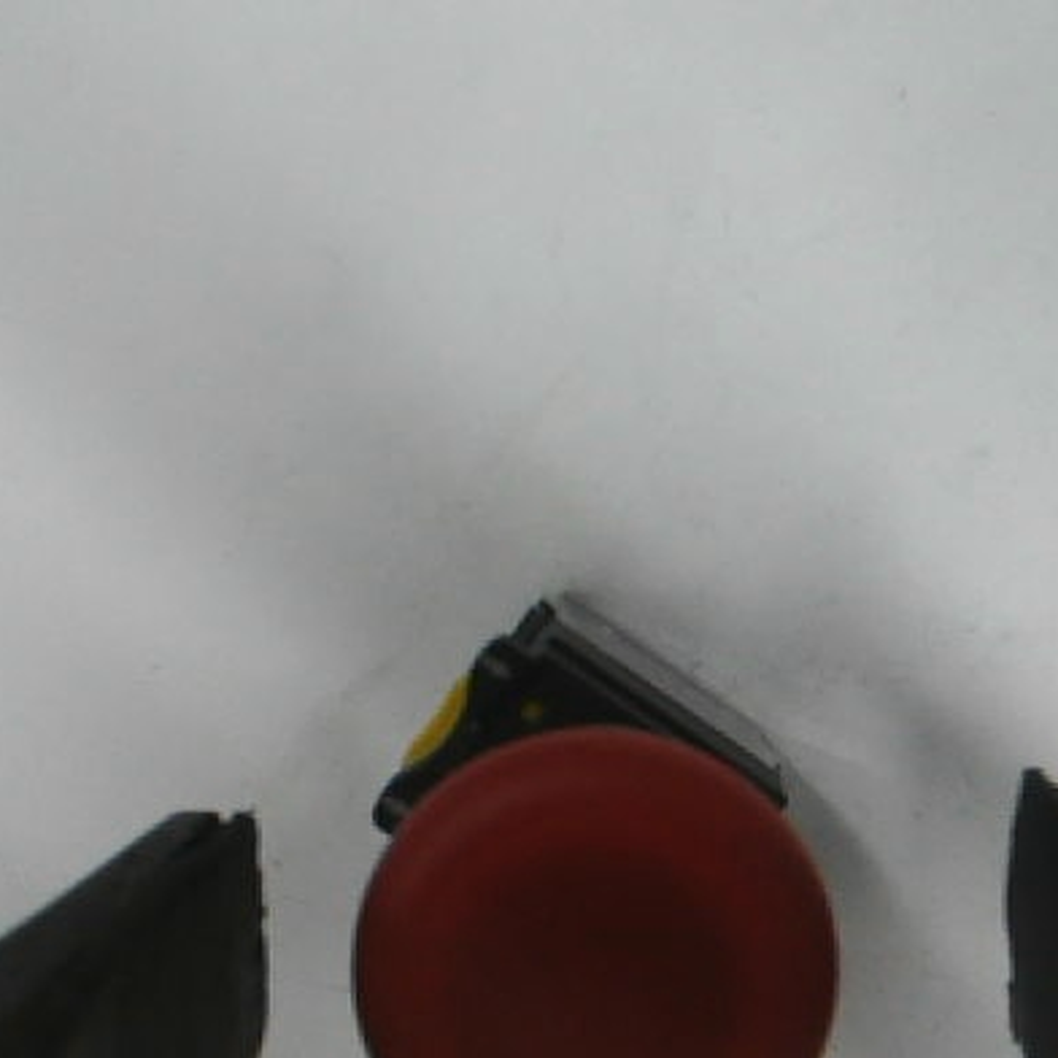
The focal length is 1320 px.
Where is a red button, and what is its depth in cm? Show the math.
Pixel: (595, 956)
Edge pixels: (354, 967), (835, 967)
Span in pixels = 835 - 354 = 481 px
Actual span ~ 3.9 cm
Distance from the camera = focal length * actual span / span in pixels = 1320 * 3.9 / 481 = 10.7 cm
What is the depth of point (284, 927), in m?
0.183
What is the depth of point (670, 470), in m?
0.177
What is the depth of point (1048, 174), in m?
0.173
